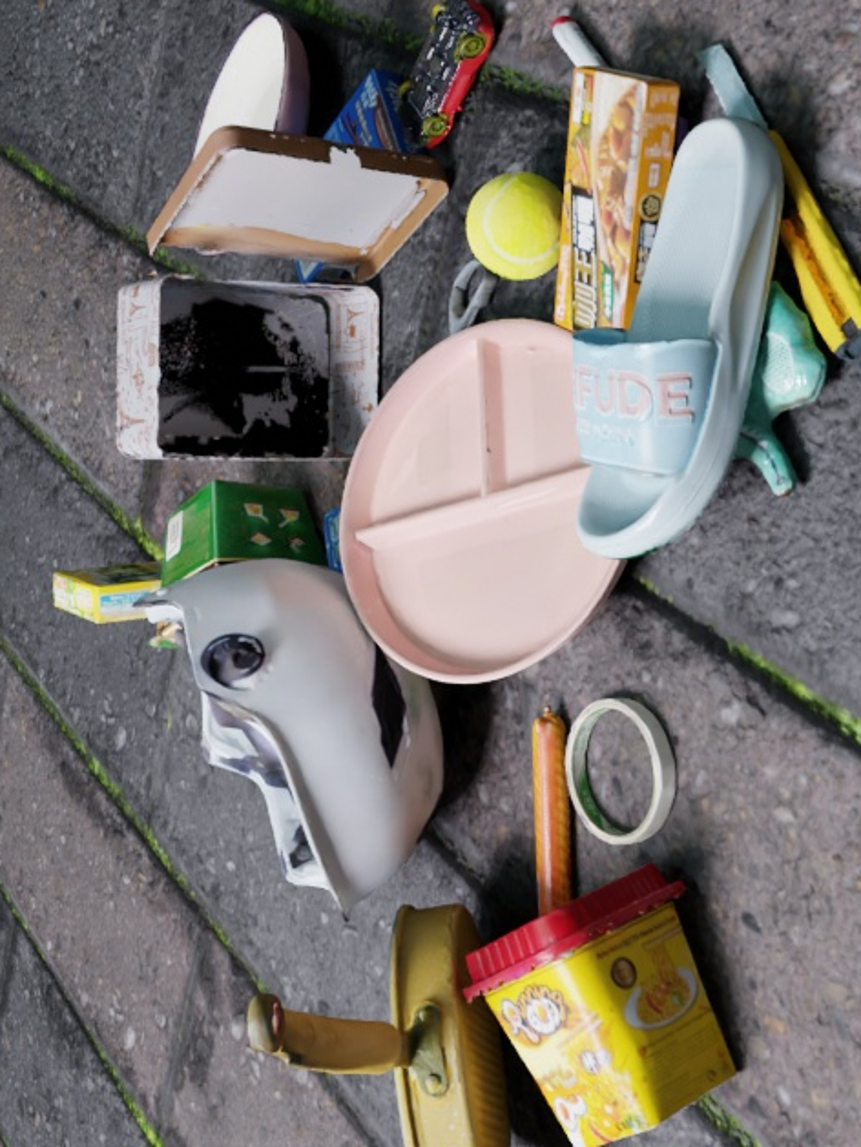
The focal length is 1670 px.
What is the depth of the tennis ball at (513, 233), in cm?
103.0
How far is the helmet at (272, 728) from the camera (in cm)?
112.0
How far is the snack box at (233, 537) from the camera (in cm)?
127.7
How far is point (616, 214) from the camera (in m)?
0.956
